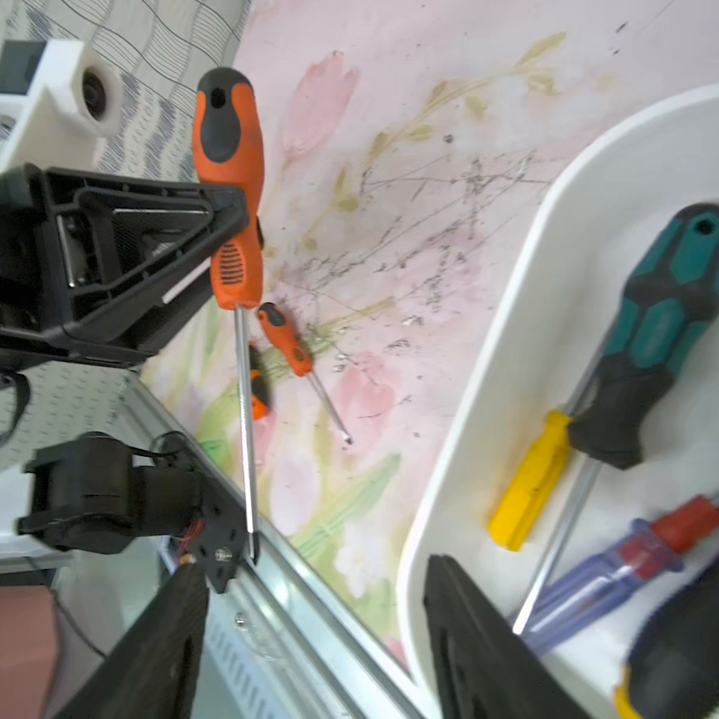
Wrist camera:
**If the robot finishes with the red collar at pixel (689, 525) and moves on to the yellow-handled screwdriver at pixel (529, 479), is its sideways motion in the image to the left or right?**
left

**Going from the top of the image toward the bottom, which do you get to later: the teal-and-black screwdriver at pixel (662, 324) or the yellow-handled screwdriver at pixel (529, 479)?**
the yellow-handled screwdriver

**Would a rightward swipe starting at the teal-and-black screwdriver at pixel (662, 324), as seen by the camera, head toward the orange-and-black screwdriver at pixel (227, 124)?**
no

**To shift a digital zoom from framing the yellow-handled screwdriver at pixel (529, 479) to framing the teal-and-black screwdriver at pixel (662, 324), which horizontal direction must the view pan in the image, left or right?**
right

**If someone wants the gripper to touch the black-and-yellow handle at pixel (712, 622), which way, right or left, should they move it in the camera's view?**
right

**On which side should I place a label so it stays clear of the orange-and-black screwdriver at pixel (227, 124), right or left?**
right

